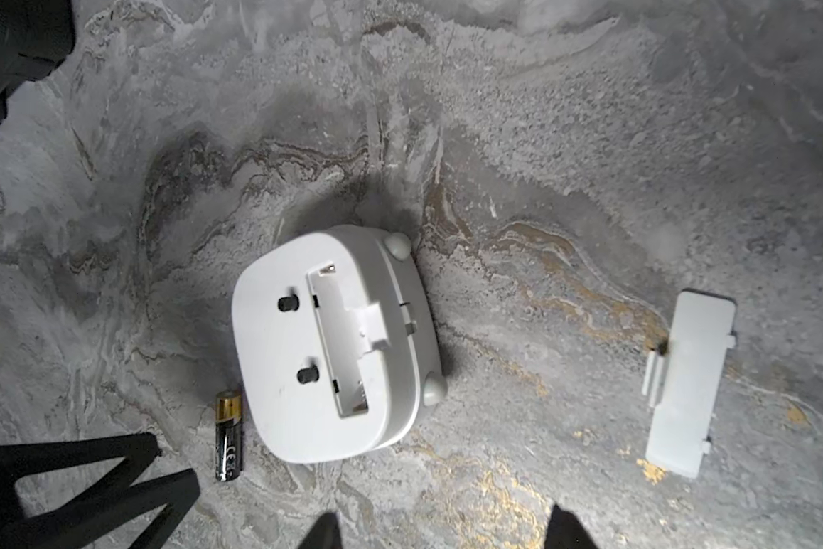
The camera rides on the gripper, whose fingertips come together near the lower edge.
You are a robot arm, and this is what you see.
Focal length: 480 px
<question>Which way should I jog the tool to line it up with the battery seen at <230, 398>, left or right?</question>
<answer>Left.</answer>
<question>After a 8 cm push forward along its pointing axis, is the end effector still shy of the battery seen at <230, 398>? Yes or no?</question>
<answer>Yes.</answer>
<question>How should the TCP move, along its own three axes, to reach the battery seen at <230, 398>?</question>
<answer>Left: 13.5 cm, down: 10.7 cm, forward: 16.3 cm.</answer>
